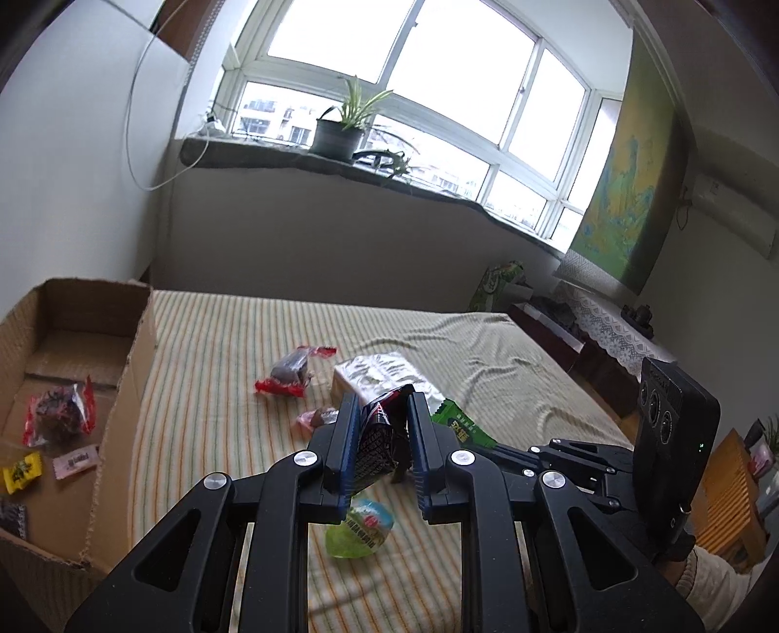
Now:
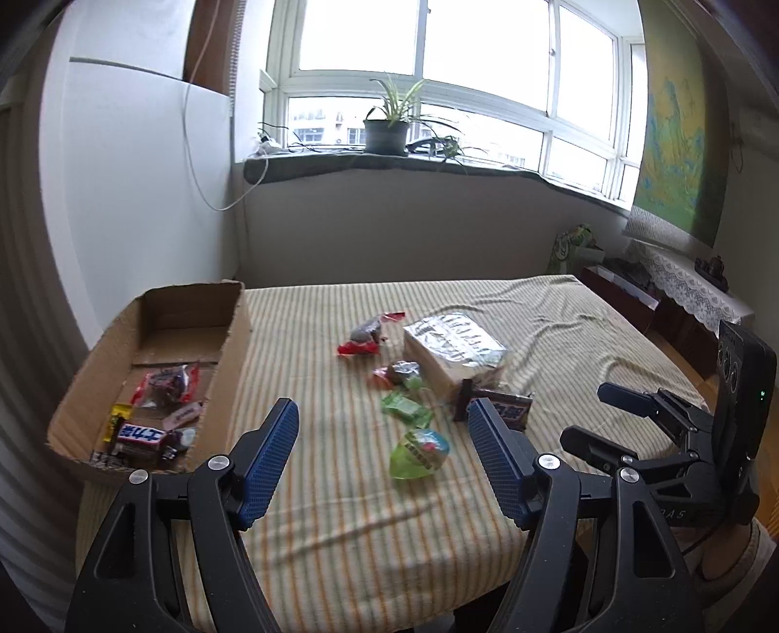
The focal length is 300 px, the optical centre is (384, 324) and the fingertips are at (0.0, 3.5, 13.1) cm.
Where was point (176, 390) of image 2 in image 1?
[72, 418]
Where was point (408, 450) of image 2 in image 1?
[347, 525]
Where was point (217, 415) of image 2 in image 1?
[115, 465]
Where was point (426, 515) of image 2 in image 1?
[372, 595]
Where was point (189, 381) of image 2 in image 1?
[85, 408]
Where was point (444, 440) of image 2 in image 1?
[386, 512]
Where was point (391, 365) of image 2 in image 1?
[318, 413]
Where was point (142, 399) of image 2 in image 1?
[34, 435]
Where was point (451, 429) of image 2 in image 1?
[390, 493]
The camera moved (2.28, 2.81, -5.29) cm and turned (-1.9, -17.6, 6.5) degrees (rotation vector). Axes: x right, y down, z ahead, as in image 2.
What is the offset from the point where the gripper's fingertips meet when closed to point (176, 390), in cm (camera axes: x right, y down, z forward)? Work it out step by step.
Match in image 1: (72, 418)
Lens distortion: too large to triangulate
Depth by eye ≈ 22.9 cm
Right of the camera ≈ -19.6 cm
Down from the camera ≈ 6.2 cm
From the fingertips = (right, down, depth) - fingertips = (-19.6, 6.2, 22.9) - (0.0, 3.5, 13.1) = (-19.6, 2.7, 9.8) cm
If I closed now, would that point be between the fingertips? no
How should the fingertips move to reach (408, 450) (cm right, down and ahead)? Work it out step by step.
Match in image 1: (347, 525)
Lens distortion: too large to triangulate
Depth by eye ≈ 21.9 cm
Right of the camera ≈ 1.9 cm
Down from the camera ≈ 9.8 cm
From the fingertips = (right, down, depth) - fingertips = (1.9, 9.8, 21.9) - (0.0, 3.5, 13.1) = (1.9, 6.3, 8.8) cm
If I closed now, would that point be between the fingertips? no
